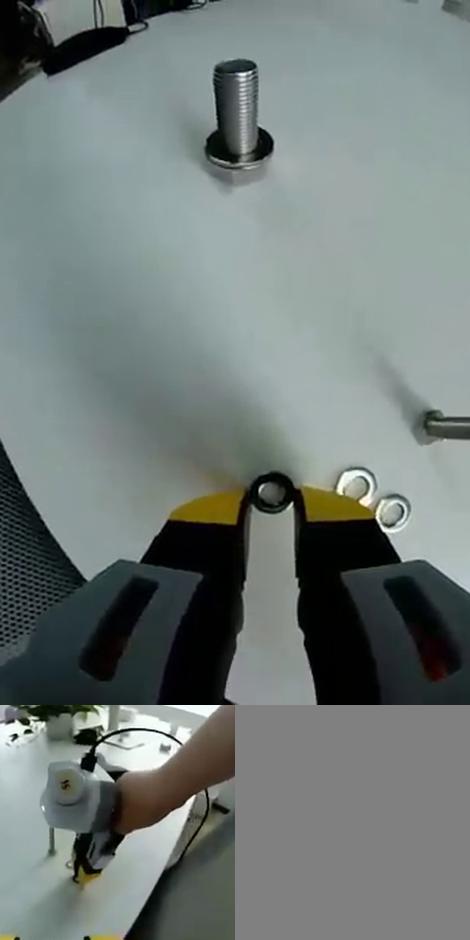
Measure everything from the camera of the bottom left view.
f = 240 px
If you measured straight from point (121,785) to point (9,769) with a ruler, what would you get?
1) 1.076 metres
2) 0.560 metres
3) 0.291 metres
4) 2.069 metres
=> 2)
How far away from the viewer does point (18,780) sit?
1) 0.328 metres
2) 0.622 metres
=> 2)
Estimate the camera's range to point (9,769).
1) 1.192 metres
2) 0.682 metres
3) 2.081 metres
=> 2)
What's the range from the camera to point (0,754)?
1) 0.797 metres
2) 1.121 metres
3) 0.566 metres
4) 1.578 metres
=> 1)
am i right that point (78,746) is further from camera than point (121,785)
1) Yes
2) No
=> 1)
